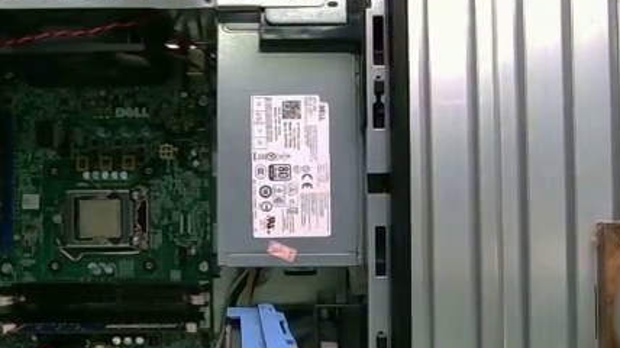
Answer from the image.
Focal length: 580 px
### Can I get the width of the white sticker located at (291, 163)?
Around 4.2 cm

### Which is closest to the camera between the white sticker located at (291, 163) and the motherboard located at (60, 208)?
The white sticker

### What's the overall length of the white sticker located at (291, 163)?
Around 7.7 cm

